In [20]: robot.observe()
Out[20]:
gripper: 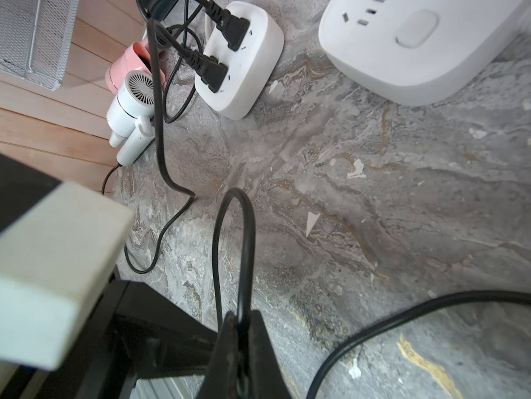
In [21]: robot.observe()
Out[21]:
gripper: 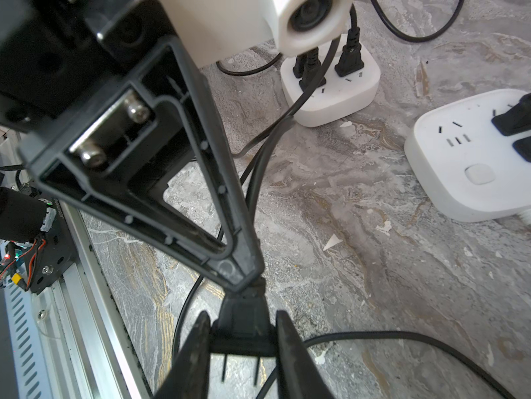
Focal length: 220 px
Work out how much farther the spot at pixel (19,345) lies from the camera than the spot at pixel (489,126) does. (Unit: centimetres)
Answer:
About 4.7 cm further away.
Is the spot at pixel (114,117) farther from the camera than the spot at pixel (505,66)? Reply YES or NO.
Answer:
NO
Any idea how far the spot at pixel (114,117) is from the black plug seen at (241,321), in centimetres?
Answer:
Just about 8.5 cm.
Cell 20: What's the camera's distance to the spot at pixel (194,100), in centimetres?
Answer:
It's about 32.2 cm away.
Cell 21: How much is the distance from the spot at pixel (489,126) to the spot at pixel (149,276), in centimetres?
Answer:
Close to 36.0 cm.
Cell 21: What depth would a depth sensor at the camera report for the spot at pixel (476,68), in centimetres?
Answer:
The spot at pixel (476,68) sits about 26.4 cm away.
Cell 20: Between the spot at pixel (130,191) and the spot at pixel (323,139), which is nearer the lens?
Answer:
The spot at pixel (323,139), by the look of it.
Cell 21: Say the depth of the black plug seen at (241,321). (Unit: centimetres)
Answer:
Looks like 8.9 cm.
